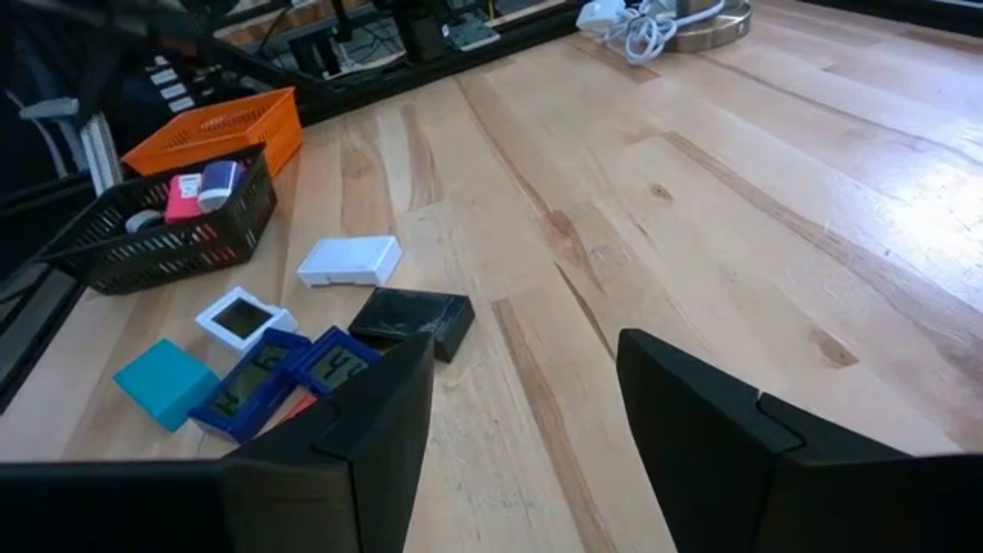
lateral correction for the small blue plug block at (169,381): Left.
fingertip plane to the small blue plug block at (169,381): 0.143 metres.
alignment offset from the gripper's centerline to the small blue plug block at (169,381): Left: 0.190 metres, then down: 0.099 metres.
